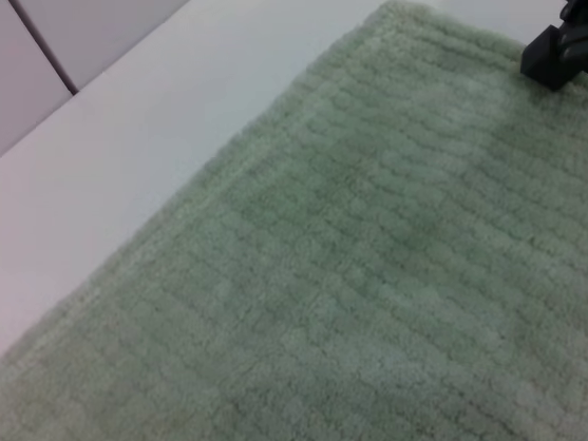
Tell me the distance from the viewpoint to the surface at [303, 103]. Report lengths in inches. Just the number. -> 12.7
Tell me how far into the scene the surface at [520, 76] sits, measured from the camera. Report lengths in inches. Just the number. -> 11.9
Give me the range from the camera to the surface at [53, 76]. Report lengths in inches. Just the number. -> 13.9
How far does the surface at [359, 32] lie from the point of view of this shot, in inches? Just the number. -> 13.5
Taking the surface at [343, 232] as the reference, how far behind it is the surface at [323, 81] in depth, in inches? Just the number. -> 2.2
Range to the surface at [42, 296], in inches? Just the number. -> 11.4
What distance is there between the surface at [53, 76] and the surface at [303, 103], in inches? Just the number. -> 5.5
